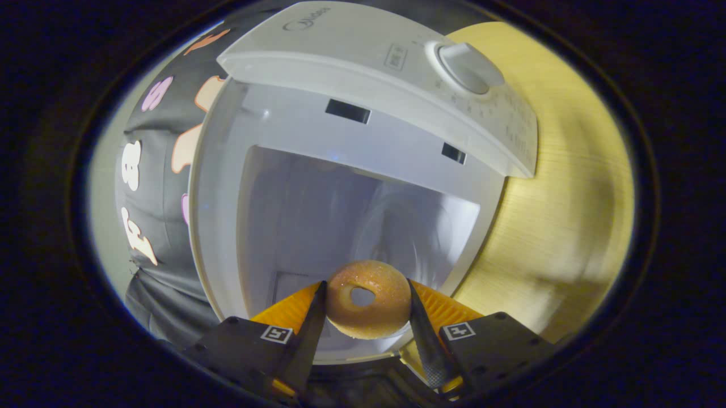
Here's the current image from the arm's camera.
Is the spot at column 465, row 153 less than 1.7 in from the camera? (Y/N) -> N
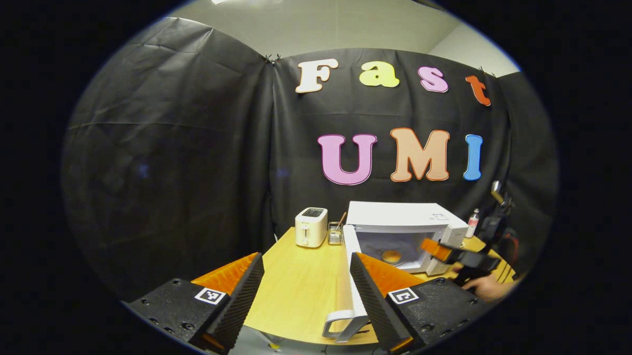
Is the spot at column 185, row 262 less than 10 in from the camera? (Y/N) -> N
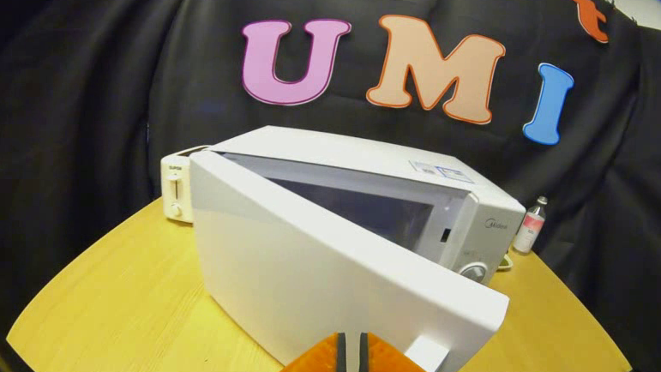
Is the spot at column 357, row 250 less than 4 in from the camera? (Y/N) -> N
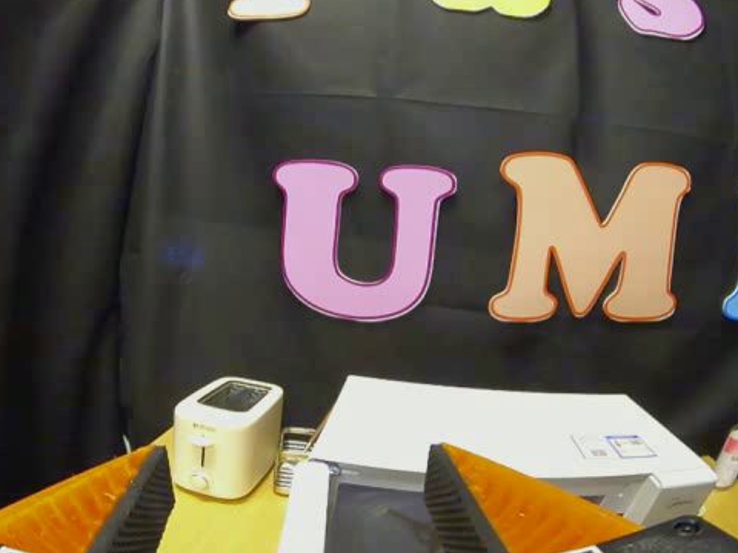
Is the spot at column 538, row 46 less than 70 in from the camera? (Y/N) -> Y
